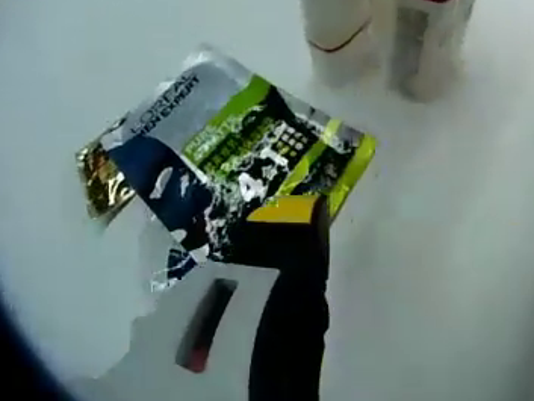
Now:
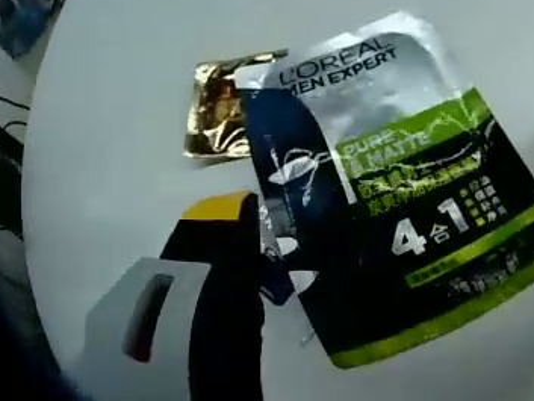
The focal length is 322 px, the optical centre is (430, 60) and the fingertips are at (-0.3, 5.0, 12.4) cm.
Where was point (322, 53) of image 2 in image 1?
[152, 102]
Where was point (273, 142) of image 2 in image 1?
[143, 173]
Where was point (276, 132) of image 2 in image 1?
[142, 165]
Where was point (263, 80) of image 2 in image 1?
[122, 138]
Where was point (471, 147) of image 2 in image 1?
[266, 109]
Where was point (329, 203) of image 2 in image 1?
[192, 190]
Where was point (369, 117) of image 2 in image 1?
[196, 124]
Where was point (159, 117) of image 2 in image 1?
[61, 205]
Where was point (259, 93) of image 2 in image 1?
[122, 147]
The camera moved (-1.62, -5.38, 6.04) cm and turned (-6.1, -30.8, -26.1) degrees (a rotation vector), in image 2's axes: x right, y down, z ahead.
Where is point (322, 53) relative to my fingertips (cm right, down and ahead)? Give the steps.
Match in image 1: (152, 102)
Lens distortion: too large to triangulate
Depth: about 17.3 cm
Right of the camera: about -6.0 cm
Down from the camera: about -0.4 cm
Offset = (right, down, depth) - fingertips = (-6.0, -0.4, 17.3) - (-0.3, 5.0, 12.4) = (-5.7, -5.4, 4.9) cm
Would the fingertips close on that exact spot? no
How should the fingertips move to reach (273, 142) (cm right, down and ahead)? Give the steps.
Match in image 1: (143, 173)
Lens distortion: too large to triangulate
Depth: about 13.7 cm
Right of the camera: about -7.5 cm
Down from the camera: about 4.0 cm
Offset = (right, down, depth) - fingertips = (-7.5, 4.0, 13.7) - (-0.3, 5.0, 12.4) = (-7.2, -1.0, 1.3) cm
Would the fingertips close on that exact spot? no
